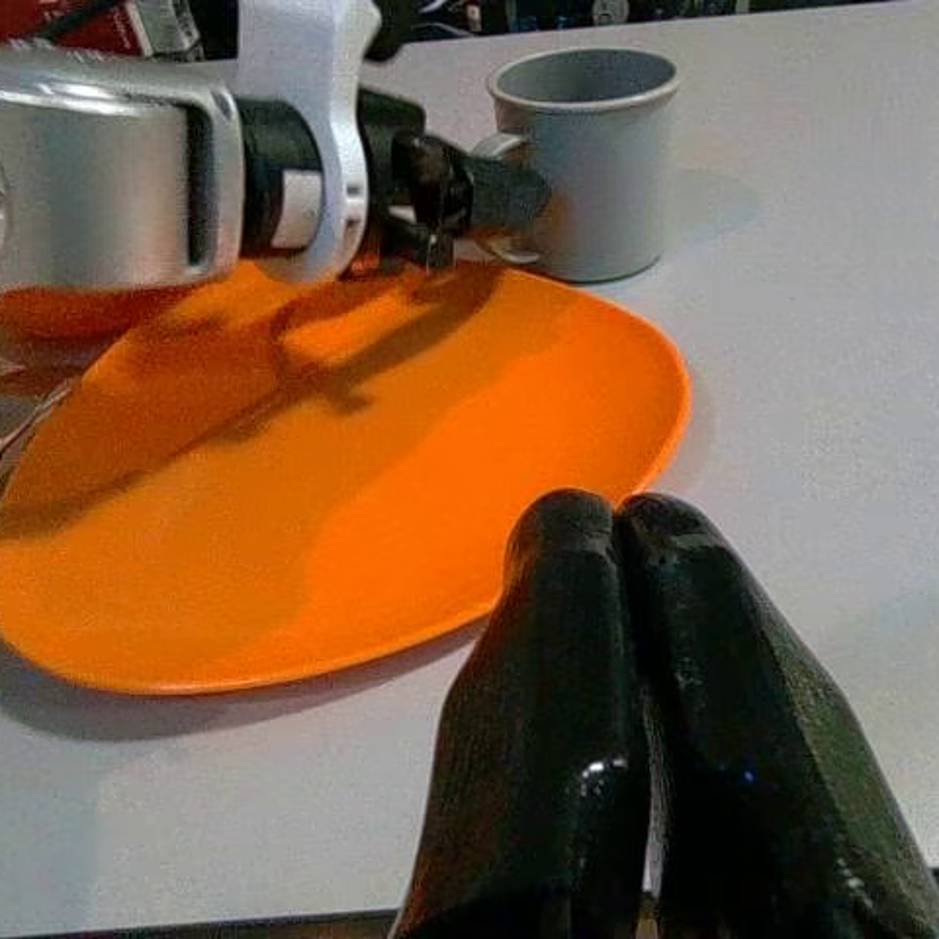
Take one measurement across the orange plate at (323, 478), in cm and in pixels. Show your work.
True size ≈ 20.7 cm
Endpoints: (12, 478), (656, 478)
Apparent size = 656 − 12 = 644 px
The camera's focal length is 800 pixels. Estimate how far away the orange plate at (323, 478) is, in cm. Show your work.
Depth = focal length × true size ÷ apparent size = 800 × 20.7 ÷ 644 = 25.7 cm
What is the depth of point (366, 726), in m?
0.20
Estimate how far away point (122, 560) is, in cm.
24.1
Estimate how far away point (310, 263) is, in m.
0.24
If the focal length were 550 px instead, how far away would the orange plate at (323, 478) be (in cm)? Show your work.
Depth = focal length × true size ÷ apparent size = 550 × 20.7 ÷ 644 = 17.7 cm
